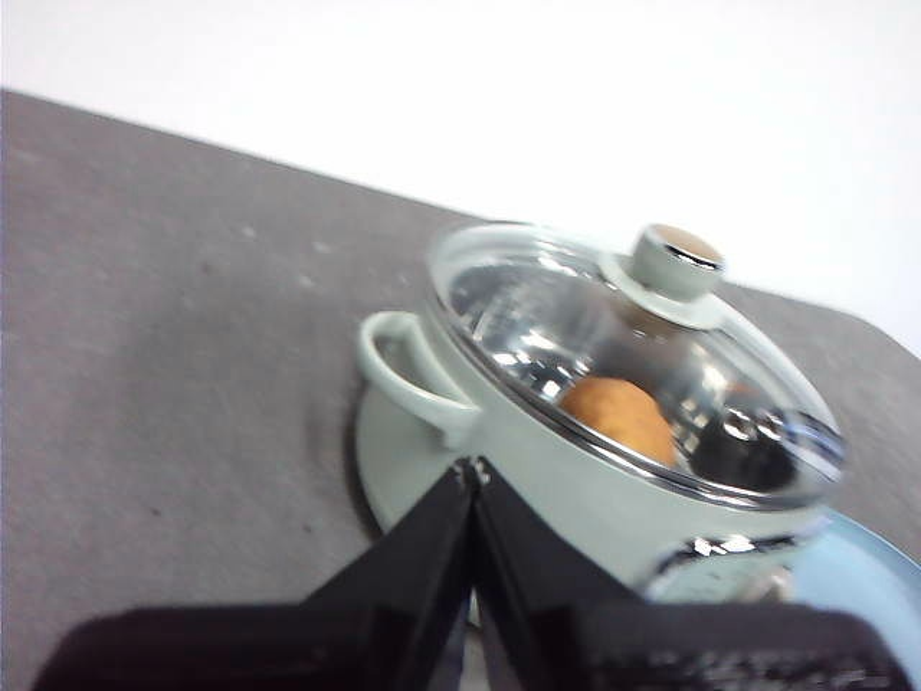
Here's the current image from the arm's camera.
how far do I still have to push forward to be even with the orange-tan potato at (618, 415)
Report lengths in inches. Approx. 7.5 inches.
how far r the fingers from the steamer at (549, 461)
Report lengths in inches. Approx. 5.1 inches.
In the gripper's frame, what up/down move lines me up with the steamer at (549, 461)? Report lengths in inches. Down by 2.4 inches.
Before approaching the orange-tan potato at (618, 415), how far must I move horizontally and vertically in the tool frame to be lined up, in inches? Right by 3.0 inches; down by 3.2 inches.
